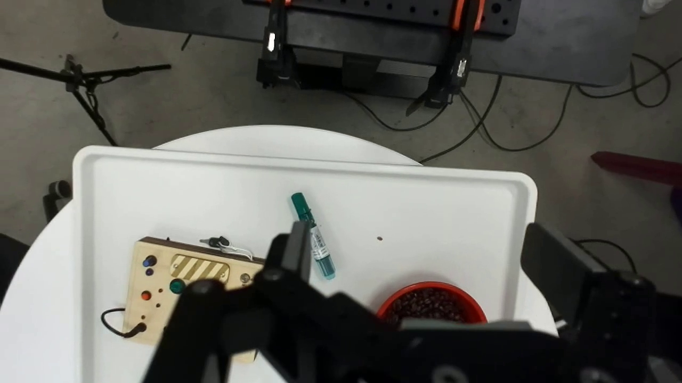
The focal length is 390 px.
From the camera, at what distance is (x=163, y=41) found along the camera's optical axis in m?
1.34

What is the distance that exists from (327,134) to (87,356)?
1.675 feet

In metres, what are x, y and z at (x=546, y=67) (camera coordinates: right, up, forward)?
(0.237, 0.145, 0.450)

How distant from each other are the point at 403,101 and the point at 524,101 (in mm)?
415

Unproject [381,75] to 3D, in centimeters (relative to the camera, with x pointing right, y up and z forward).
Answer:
(13.2, 37.9, 126.2)

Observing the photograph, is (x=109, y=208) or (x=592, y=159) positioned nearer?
(x=109, y=208)

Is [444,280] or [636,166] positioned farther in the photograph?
[636,166]

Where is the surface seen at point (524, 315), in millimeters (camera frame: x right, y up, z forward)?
(273, -183, 584)

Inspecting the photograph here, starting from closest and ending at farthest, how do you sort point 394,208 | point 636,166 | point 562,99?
point 394,208
point 636,166
point 562,99

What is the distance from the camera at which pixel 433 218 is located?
0.58 m

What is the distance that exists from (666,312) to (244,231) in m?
0.54

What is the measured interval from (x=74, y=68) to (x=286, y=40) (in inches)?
44.53

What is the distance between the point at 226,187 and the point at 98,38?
1.13 meters

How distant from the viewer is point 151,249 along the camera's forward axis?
584 mm

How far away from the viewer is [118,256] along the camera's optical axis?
61.1cm

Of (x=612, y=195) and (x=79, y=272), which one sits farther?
(x=612, y=195)

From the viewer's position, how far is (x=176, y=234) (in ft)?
1.98

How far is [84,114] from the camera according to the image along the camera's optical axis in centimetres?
138.0

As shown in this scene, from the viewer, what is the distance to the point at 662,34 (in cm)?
130.9

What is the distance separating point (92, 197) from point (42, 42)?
112.8 centimetres

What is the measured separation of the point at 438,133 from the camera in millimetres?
1373

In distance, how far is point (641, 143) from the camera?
53.09 inches

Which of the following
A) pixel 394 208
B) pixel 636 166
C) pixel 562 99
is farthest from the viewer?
pixel 562 99
